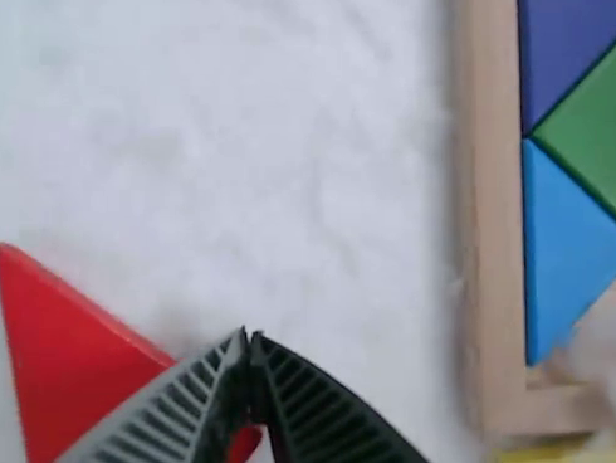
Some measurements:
What is the distance between the camera and the red triangle at (x=54, y=347)? Reply in plain English. Answer: That's 11.6 cm.
Depth reading at the wooden tray at (x=483, y=198)? Reply in plain English. Answer: 11.9 cm, roughly.
What's the z-distance of the spot at pixel (x=347, y=452) from the camera? Reply in plain English. Answer: Approximately 9.1 cm.
Along the viewing direction, how far away is the spot at pixel (x=391, y=166)? Reply in plain English. Answer: I'd estimate 13.0 cm.
How far back from the lens is the spot at pixel (x=59, y=225)? Reply in plain English. Answer: Depth: 12.5 cm.
Could you estimate how far the spot at pixel (x=469, y=410) is from the camera? Reply in plain English. Answer: 12.5 cm from the camera.
